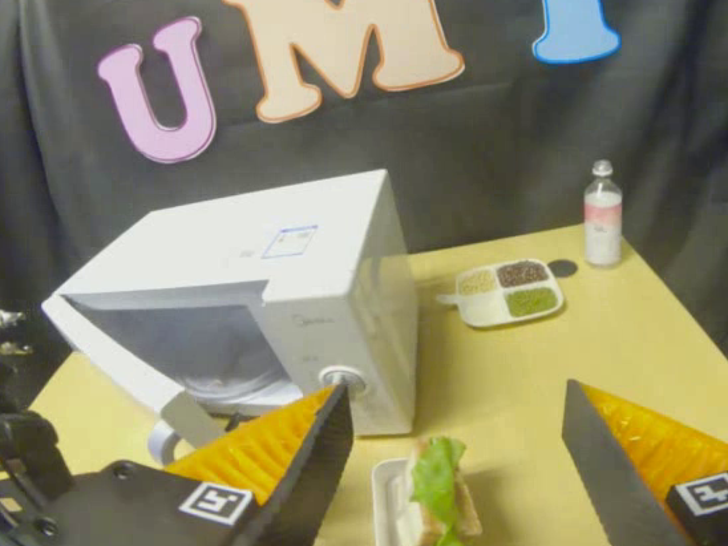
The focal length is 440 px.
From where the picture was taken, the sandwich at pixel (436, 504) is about 0.271 m away.
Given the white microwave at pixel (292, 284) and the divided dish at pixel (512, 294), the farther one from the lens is the divided dish.
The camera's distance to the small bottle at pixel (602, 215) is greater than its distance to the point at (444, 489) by 0.294 m.
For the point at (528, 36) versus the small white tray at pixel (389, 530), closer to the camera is the small white tray at pixel (389, 530).
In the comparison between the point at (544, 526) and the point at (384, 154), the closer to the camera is the point at (544, 526).
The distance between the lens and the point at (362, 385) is 0.409 m.
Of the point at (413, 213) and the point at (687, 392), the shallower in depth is the point at (687, 392).
